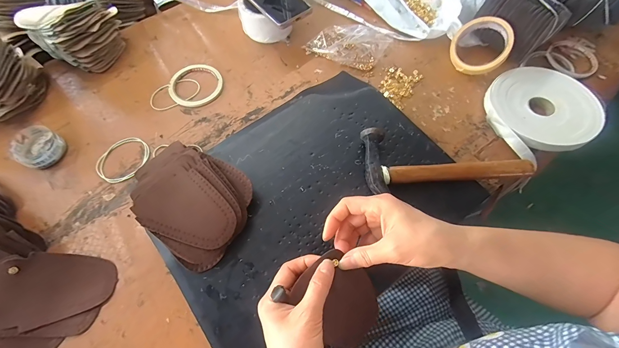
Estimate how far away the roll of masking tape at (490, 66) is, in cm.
49.4
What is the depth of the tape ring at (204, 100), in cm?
49.8
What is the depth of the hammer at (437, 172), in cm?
40.1
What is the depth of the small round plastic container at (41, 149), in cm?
43.8
